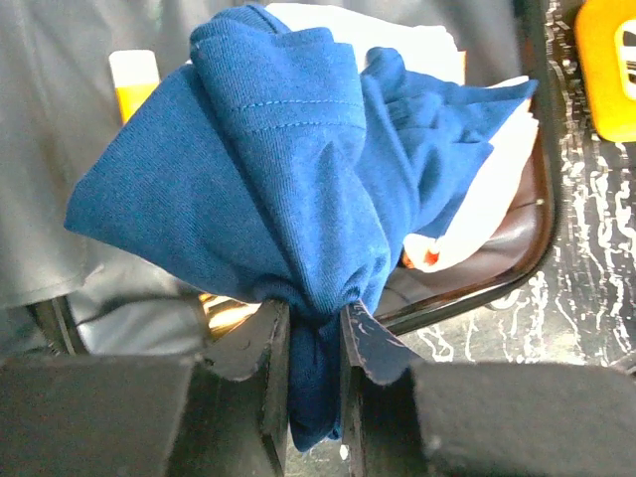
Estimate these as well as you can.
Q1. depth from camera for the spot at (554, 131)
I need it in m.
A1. 0.335 meters

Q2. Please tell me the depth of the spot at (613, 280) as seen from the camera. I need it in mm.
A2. 536 millimeters

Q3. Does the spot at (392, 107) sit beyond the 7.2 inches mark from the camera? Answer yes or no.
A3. Yes

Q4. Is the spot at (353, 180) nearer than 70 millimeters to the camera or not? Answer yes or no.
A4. No

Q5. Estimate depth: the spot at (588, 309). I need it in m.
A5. 0.527 meters

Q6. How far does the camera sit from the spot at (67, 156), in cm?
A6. 27.9 centimeters

